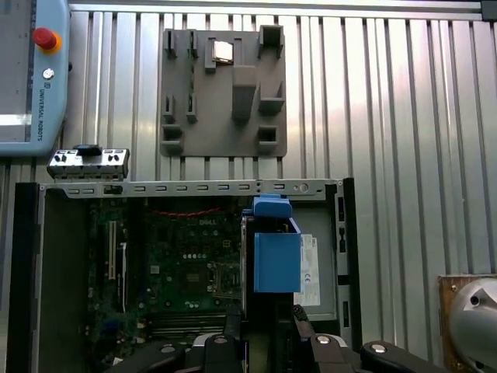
Provide the 3D position vector of the grey parts fixture in the camera's frame, axes x right, y down, z forward, in cm.
(-3.8, -16.7, 50.8)

Output the position of the teach pendant relative to the camera: x, y, z in cm, axes x right, y down, z forward.
(-33.3, -18.4, 46.7)

